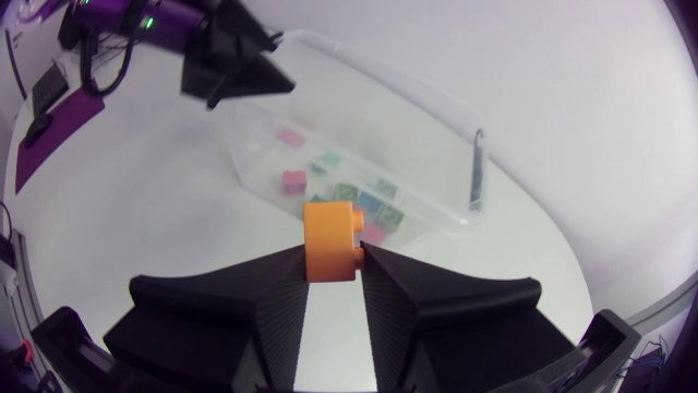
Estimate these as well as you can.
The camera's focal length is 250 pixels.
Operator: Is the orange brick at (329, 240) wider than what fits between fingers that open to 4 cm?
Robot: No
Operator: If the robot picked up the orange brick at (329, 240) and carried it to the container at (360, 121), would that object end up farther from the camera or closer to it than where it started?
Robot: Farther
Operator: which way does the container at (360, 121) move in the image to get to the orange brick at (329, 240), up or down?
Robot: Down
